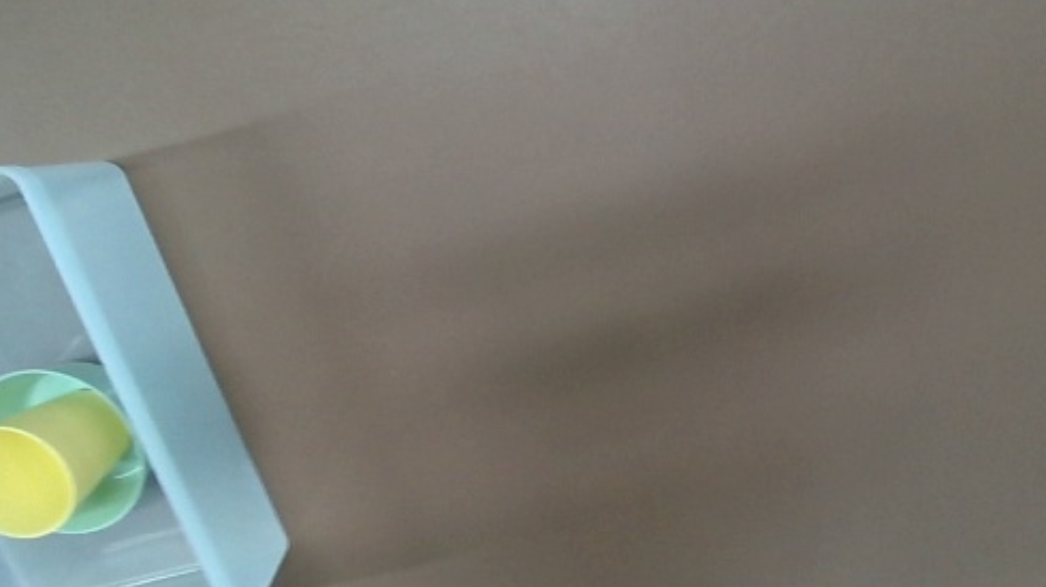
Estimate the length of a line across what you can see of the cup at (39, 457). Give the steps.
Physical span: about 7.4 cm
Endpoints: (21, 412), (65, 523)
Span in pixels = sqrt((65 - 21)^2 + (523 - 412)^2) = 119 px
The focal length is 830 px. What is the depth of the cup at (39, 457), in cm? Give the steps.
Depth = focal length * physical span / span in pixels = 830 * 7.4 / 119 = 51.6 cm
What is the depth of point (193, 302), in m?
0.559
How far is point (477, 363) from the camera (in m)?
0.563
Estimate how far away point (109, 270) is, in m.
0.486
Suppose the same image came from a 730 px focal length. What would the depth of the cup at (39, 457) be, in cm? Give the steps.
Depth = focal length * physical span / span in pixels = 730 * 7.4 / 119 = 45.4 cm
